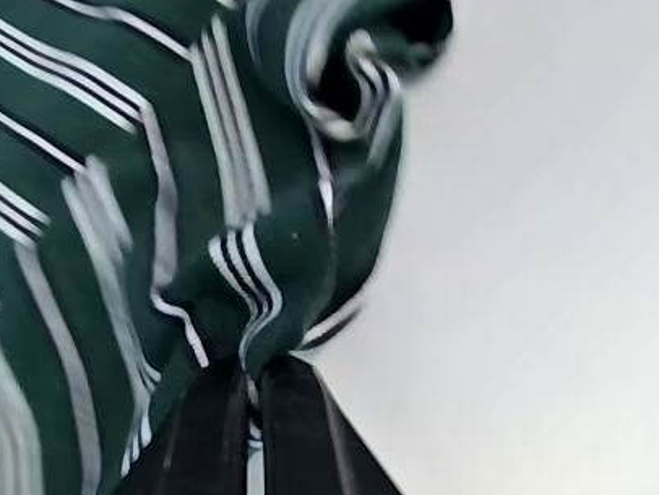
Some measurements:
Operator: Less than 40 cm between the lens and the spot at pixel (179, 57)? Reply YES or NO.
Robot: YES.
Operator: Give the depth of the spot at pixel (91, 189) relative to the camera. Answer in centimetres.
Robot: About 15.1 cm.
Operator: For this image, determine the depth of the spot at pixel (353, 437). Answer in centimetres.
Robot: About 6.7 cm.
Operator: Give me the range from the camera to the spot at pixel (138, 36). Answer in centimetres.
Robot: About 16.6 cm.
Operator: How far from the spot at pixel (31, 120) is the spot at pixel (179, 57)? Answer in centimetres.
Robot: About 5.4 cm.
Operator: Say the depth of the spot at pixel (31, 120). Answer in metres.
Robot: About 0.161 m.
